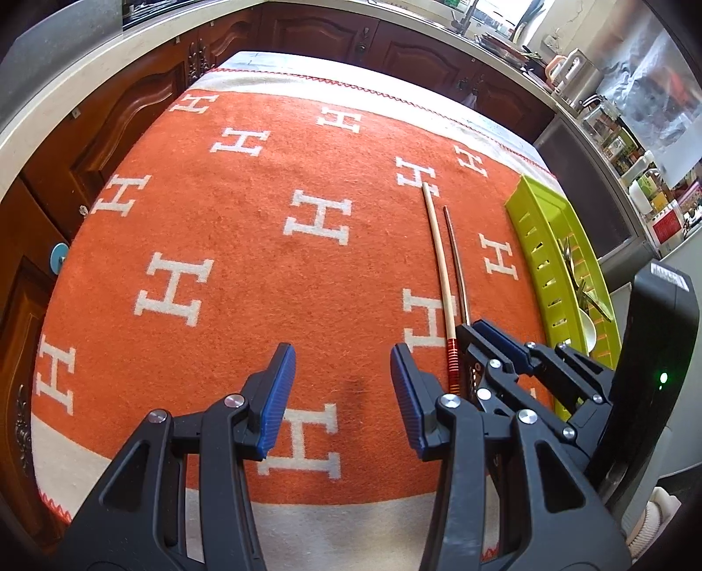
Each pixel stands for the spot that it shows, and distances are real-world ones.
### Now find how far the spot at (353, 212) is from the spot at (176, 201).
approximately 140 mm

### Using depth, how far is the spot at (358, 419) from the spot at (491, 339)?
approximately 104 mm

### From where this photo was taken, how far away is the spot at (358, 419)?
approximately 139 mm

### Depth to the spot at (353, 212), please.
approximately 208 mm

### Range to the spot at (332, 463)?
approximately 124 mm

### What's the depth of the spot at (553, 293) in this frame?
approximately 201 mm

### What's the range from the camera to the spot at (486, 177)?
approximately 295 mm

### Give me the depth of the spot at (491, 339).
approximately 162 mm

